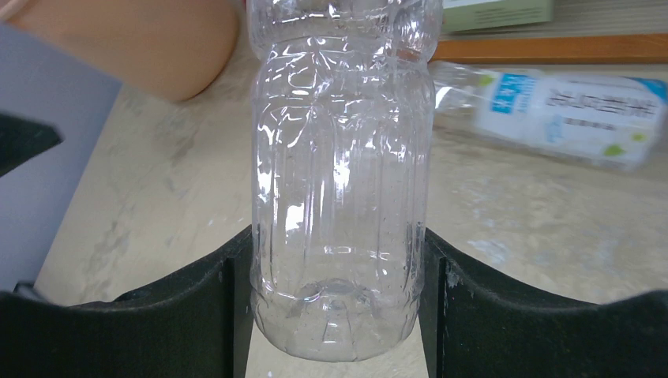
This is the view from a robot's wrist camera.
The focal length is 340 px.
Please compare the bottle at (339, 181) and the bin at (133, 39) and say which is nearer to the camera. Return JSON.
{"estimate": "bottle"}
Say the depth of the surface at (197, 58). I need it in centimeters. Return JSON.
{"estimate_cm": 51}
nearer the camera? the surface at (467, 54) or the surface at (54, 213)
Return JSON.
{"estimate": "surface at (467, 54)"}
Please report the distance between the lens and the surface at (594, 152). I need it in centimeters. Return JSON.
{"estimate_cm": 24}
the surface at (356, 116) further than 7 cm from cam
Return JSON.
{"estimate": true}
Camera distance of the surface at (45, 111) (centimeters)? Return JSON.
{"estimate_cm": 65}
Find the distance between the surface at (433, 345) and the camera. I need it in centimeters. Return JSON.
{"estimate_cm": 11}
